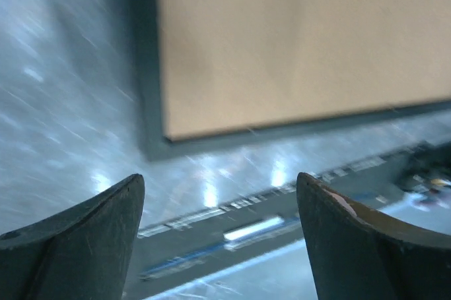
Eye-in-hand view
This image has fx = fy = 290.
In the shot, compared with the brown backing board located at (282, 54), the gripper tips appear lower.
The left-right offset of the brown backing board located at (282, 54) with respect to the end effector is 1.8 inches right.
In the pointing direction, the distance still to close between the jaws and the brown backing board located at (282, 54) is 4.0 inches.
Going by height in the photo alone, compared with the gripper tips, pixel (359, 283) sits lower.
